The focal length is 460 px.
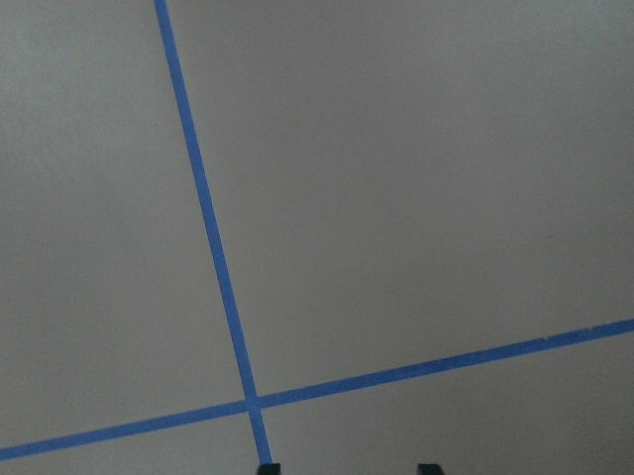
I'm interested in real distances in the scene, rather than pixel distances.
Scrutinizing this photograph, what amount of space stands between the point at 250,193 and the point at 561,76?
0.790ft

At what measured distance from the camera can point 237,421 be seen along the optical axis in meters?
0.356

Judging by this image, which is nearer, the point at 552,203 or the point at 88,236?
the point at 552,203

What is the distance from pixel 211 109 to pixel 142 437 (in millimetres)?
261

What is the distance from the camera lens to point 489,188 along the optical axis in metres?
0.336

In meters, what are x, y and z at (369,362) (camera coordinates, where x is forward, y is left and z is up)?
(0.347, -0.039, -0.092)

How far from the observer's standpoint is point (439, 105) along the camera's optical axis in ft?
1.101

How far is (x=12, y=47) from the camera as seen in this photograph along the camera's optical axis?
35.6 centimetres

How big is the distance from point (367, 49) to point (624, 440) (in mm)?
344

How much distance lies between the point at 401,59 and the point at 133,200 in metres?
0.228

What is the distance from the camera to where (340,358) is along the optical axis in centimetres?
34.8

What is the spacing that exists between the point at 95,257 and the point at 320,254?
175 millimetres

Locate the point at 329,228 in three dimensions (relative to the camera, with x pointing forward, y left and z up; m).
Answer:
(0.345, -0.009, 0.009)

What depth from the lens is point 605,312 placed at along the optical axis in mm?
333

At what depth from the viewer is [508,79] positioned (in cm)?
33.2

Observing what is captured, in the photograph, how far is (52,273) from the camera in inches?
14.23

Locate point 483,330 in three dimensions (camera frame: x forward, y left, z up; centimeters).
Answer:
(34.0, -12.3, -6.6)

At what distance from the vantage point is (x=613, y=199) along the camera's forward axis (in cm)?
33.0

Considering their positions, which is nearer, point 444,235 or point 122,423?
point 444,235

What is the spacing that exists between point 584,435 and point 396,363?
0.147 m

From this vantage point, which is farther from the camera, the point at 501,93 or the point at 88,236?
the point at 88,236
